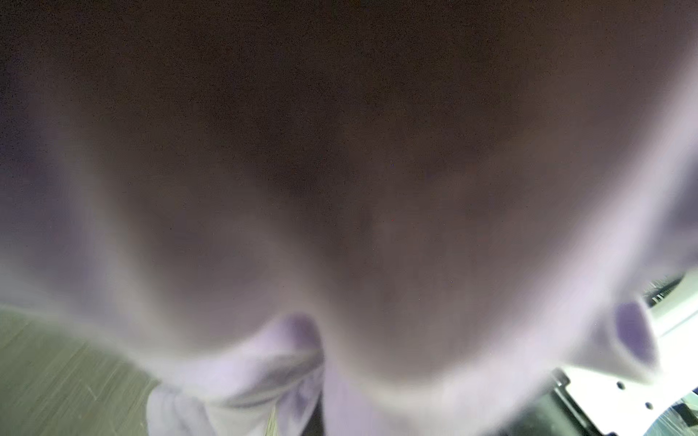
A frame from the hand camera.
point (350, 393) depth: 6.6 cm
farther of point (375, 336) and point (89, 408): point (89, 408)
point (576, 403) z distance from camera: 21.0 cm
